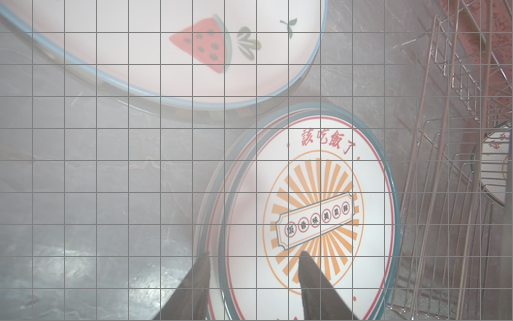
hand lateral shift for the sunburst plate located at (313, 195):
Right: 5.1 cm.
